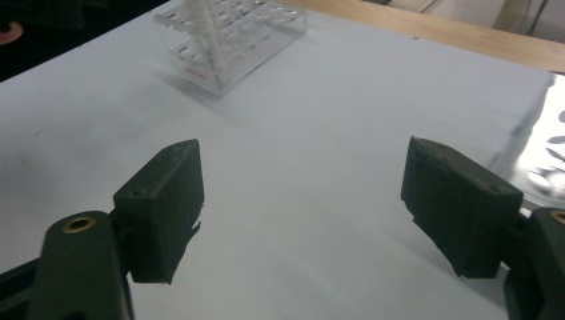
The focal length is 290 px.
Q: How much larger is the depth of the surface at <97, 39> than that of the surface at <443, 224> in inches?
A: 13.9
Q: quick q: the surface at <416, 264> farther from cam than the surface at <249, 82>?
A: Nope.
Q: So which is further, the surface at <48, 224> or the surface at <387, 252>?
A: surface at <48, 224>
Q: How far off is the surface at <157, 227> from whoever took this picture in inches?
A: 2.7
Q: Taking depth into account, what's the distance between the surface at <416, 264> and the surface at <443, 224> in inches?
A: 4.7
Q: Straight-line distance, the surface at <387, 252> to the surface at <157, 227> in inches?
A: 6.5
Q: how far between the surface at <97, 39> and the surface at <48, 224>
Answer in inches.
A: 12.6
